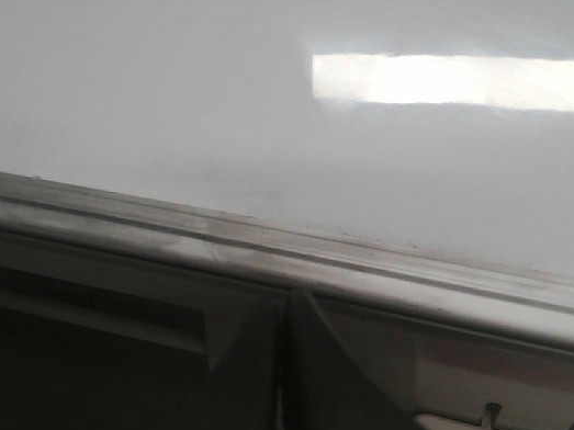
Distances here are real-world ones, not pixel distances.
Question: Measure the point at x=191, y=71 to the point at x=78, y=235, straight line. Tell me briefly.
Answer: About 7.3 centimetres.

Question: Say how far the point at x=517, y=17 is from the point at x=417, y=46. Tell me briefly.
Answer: Just about 3.5 centimetres.

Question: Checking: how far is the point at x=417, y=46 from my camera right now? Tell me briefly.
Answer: Looks like 18.9 centimetres.

